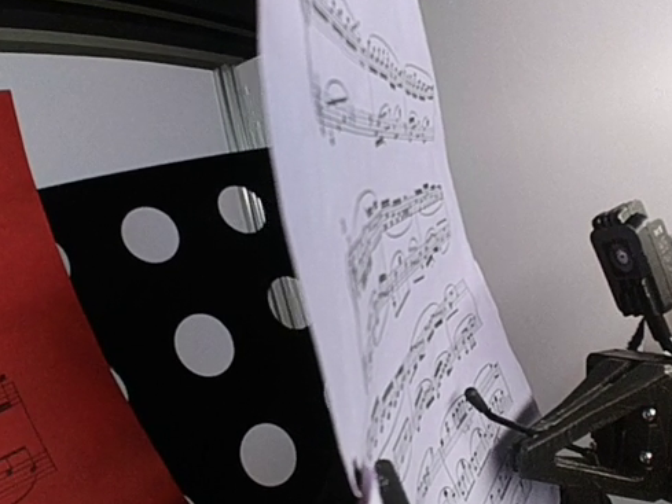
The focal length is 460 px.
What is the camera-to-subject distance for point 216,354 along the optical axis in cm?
14.8

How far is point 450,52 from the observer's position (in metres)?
0.57

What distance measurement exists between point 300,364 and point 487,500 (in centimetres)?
10.1

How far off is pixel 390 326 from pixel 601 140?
0.51m

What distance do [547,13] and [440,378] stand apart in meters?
0.53

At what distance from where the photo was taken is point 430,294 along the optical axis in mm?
164

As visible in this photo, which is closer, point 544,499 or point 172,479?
point 172,479

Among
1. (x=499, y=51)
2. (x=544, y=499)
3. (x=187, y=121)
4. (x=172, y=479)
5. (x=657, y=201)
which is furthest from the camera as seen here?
(x=187, y=121)

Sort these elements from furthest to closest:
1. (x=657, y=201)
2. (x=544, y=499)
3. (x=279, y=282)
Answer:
(x=657, y=201)
(x=544, y=499)
(x=279, y=282)

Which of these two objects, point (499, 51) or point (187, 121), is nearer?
point (499, 51)

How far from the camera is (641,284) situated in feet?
0.59

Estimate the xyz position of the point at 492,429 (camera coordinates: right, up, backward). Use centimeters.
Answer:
(6.9, -8.0, -18.8)

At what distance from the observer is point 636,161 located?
0.48 meters

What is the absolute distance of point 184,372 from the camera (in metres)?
0.14

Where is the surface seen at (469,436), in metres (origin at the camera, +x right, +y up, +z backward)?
(0.054, -0.076, -0.176)

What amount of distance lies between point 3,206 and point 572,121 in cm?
58.3

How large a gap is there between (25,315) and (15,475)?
0.145 ft

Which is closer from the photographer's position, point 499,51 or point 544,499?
point 544,499

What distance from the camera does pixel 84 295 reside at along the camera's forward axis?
0.412 ft

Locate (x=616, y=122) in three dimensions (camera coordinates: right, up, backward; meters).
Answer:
(0.347, 0.159, -0.485)

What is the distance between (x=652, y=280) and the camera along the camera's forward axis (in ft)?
0.57

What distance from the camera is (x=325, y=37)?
0.335 feet

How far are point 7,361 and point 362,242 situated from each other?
0.10 meters
